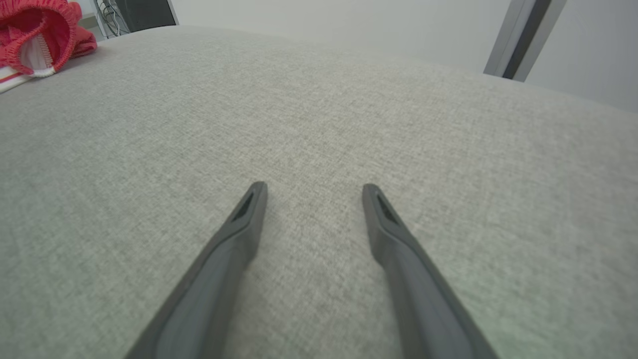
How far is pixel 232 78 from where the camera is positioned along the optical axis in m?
0.198

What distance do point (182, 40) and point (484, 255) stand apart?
37.6cm

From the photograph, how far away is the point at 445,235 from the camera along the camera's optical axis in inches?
3.46

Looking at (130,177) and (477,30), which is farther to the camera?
(477,30)

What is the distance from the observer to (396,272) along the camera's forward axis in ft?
0.235

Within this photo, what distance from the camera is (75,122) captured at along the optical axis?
15.8 cm

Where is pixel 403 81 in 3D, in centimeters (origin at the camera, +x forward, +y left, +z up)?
(18.2, -6.5, 7.2)

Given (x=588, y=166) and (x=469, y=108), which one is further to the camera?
(x=469, y=108)

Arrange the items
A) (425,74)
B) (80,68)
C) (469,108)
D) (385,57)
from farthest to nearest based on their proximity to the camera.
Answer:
(80,68), (385,57), (425,74), (469,108)

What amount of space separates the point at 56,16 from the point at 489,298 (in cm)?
39.2

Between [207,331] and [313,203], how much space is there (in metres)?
0.057

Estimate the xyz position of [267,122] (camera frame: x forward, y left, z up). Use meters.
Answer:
(0.145, 0.030, 0.032)

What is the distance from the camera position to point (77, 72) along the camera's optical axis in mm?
235

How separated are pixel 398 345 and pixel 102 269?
0.101m

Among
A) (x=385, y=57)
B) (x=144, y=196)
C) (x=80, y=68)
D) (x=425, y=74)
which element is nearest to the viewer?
(x=144, y=196)

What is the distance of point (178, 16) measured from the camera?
2.760 ft

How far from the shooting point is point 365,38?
531mm

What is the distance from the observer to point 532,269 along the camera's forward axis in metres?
0.078

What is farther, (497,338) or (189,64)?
(189,64)

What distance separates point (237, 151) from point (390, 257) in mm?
90

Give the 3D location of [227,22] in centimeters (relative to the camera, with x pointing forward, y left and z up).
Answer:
(73.0, 27.5, 46.9)

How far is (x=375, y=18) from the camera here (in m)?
0.496
